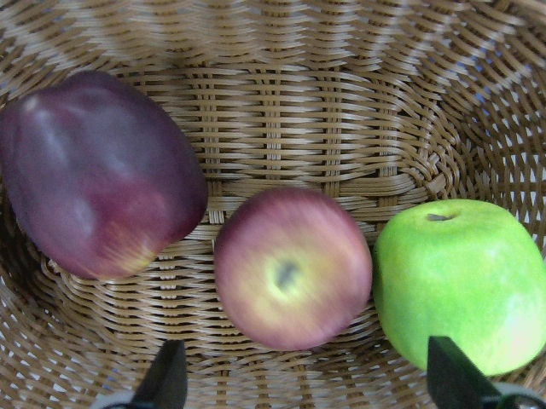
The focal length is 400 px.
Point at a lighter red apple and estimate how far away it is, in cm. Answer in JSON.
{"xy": [292, 269], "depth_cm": 16.3}
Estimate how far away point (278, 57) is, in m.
0.21
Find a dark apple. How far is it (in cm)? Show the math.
Location: (98, 175)
Edges: (54, 85), (145, 267)
Size in the image = √((145 - 54)² + (267 - 85)²) = 203 px
True size ≈ 8.0 cm
Distance from the camera = focal length × true size / size in the image = 400 × 8.0 / 203 = 15.8 cm
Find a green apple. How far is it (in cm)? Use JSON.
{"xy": [461, 281], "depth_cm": 16.6}
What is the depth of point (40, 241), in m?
0.16
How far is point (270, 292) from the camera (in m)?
0.17
